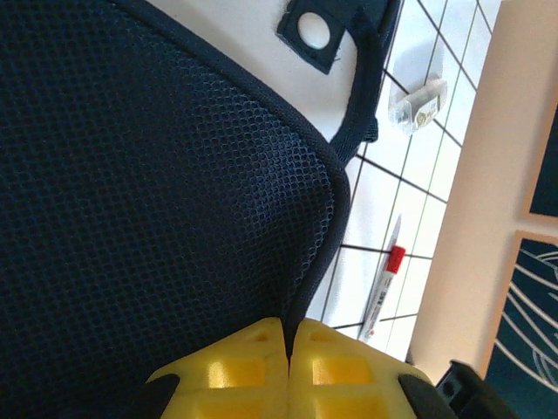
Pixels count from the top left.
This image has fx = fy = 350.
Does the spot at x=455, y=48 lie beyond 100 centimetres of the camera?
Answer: No.
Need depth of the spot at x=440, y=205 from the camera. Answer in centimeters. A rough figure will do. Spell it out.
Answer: Fifty-eight centimetres.
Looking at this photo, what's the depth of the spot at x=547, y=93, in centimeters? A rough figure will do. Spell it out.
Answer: Fifty-seven centimetres.
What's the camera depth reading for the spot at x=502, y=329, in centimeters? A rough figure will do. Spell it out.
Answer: Fifty-seven centimetres.
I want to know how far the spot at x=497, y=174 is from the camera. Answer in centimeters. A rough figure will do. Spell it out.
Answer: Sixty centimetres.
